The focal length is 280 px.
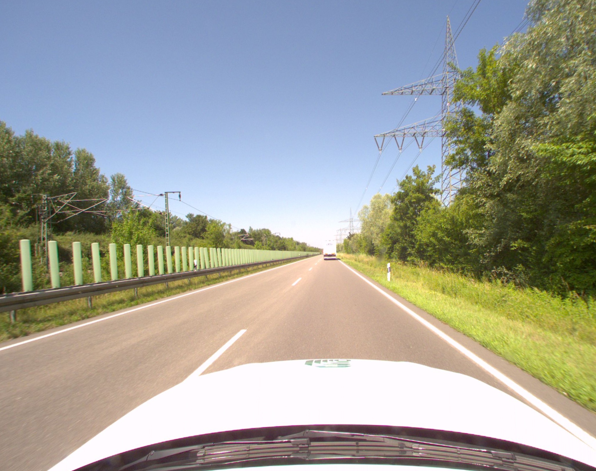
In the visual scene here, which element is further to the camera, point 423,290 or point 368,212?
point 368,212

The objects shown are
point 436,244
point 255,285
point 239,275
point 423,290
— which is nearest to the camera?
point 423,290

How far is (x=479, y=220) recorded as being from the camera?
12166 millimetres

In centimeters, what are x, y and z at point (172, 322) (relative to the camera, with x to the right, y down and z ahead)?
(-282, 197, 669)

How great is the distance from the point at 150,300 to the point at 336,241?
154 feet

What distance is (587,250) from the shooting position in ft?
28.0

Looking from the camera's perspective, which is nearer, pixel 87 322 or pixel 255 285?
pixel 87 322

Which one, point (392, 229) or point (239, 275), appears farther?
point (392, 229)

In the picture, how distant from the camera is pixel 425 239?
18316 mm

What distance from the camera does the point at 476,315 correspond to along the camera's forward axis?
5.69 metres

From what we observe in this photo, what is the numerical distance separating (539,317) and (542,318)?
0.06 m

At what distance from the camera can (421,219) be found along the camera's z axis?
21007 mm

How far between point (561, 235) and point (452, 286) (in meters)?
3.59

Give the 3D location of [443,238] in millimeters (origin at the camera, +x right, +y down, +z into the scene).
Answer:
(8880, 195, 16434)

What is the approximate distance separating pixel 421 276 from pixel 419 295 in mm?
5586

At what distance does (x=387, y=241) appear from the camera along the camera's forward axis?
1322 inches

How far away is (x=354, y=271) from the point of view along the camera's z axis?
21896mm

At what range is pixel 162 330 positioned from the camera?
19.8 feet

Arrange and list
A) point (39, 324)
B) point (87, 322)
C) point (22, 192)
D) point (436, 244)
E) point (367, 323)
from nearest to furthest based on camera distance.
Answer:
point (367, 323), point (39, 324), point (87, 322), point (436, 244), point (22, 192)

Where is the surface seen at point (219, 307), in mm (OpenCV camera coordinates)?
(-2222, 2084, 8378)

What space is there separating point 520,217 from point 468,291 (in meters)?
4.00

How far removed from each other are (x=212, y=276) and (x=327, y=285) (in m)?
8.28

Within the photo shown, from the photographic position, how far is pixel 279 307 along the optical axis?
8150 mm
